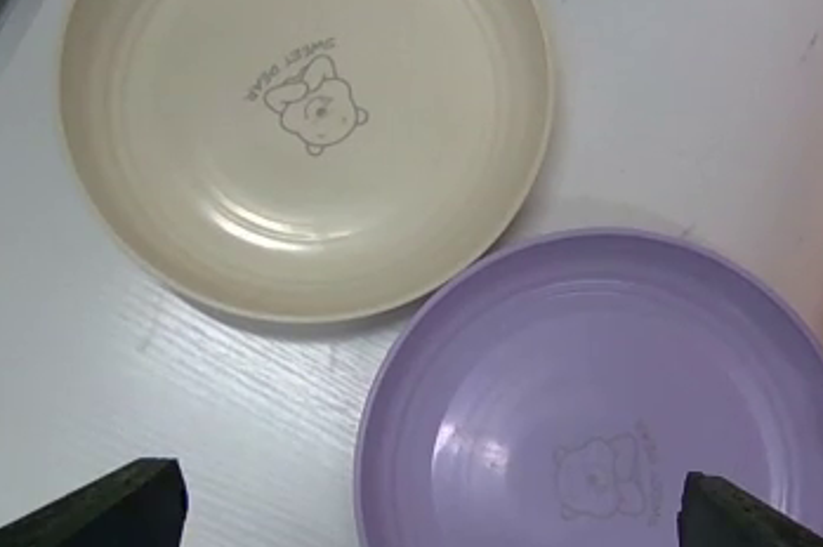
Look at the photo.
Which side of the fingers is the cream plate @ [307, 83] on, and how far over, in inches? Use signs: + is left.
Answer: 2.4
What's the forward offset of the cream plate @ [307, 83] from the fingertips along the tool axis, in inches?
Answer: 10.5
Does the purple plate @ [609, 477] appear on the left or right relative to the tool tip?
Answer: right
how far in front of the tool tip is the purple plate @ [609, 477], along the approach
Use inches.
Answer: 5.1
